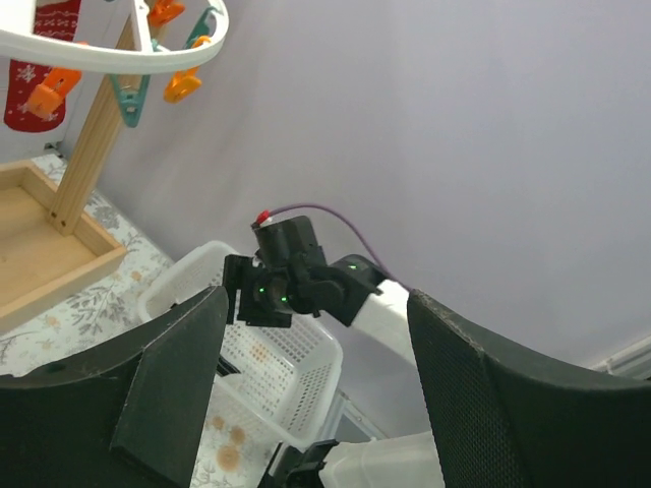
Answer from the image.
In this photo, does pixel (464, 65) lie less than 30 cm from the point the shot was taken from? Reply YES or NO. NO
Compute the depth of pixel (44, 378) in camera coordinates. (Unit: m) 0.065 m
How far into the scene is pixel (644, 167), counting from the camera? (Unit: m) 0.542 m
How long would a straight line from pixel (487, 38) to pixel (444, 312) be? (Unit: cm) 55.5 cm
